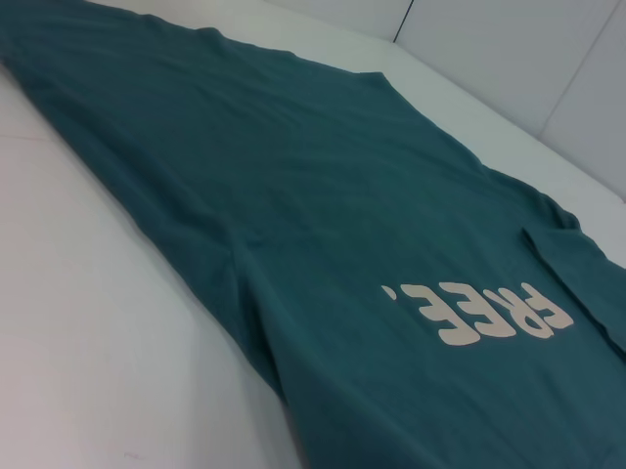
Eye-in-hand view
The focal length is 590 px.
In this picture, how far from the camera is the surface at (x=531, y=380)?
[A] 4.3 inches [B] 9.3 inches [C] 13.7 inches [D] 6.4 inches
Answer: [C] 13.7 inches
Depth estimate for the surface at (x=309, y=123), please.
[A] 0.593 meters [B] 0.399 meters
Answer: [A] 0.593 meters
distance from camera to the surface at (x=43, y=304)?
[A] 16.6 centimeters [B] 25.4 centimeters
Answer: [B] 25.4 centimeters
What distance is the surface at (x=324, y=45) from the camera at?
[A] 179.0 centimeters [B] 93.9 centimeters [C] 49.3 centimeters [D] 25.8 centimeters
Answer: [B] 93.9 centimeters
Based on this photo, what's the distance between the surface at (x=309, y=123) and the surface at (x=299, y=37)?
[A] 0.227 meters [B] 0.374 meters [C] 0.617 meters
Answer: [B] 0.374 meters
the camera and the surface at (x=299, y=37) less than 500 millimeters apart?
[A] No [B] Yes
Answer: [A] No
